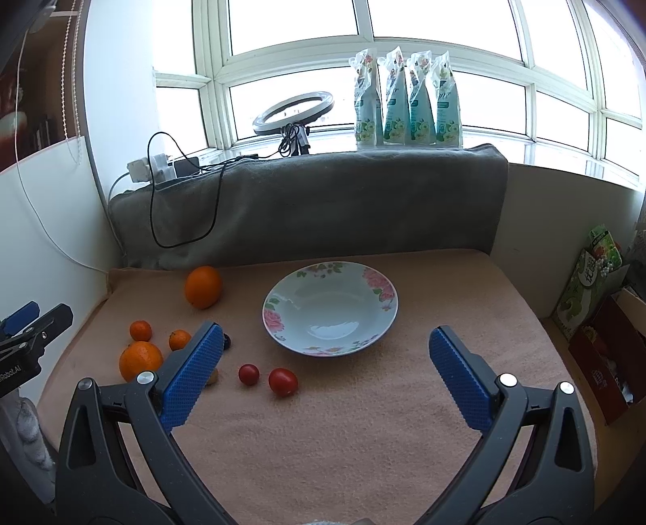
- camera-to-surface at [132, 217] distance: 0.419 metres
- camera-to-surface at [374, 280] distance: 0.356 metres
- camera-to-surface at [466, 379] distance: 0.070 metres
